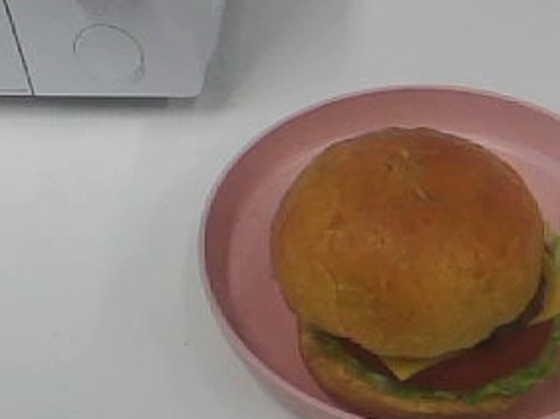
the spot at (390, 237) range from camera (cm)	35.2
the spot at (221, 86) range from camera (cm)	57.3
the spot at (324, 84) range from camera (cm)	57.1
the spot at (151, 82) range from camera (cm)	53.1
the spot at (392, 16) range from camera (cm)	61.4
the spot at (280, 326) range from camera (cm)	43.7
